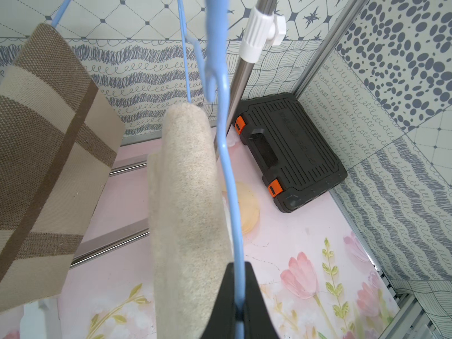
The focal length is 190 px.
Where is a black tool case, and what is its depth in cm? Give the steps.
Position in the image: (302, 167)
Edges: (259, 97), (316, 197)
Span in the image = √((316 - 259)² + (197 - 97)²) = 115 px
True span ≈ 36.5 cm
Depth = focal length × true span / span in the image = 190 × 36.5 / 115 = 60.3 cm
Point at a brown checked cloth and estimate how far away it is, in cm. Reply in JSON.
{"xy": [47, 131], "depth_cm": 21.9}
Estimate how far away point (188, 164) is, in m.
0.172
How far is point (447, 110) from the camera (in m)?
0.427
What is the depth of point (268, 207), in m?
0.576
